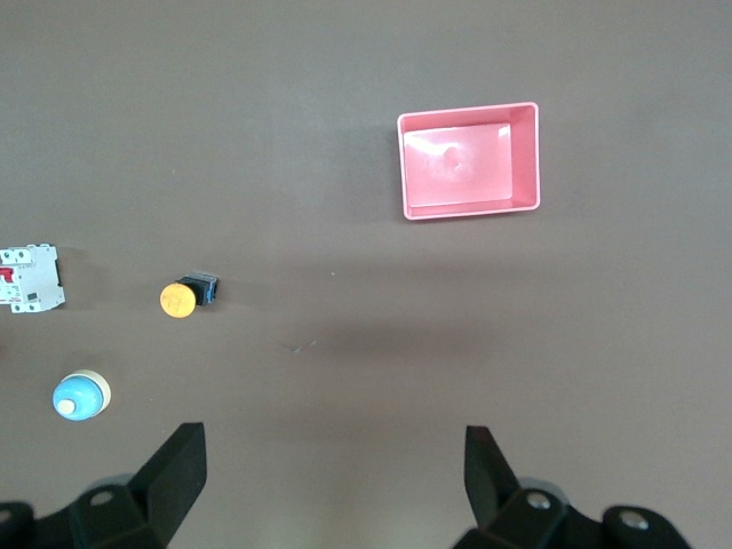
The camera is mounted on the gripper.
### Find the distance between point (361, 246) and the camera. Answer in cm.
55

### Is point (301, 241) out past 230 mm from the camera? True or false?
true

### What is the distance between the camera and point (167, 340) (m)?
0.58

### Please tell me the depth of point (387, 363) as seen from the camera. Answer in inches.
23

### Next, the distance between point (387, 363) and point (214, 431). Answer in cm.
26

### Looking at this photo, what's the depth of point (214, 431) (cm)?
60

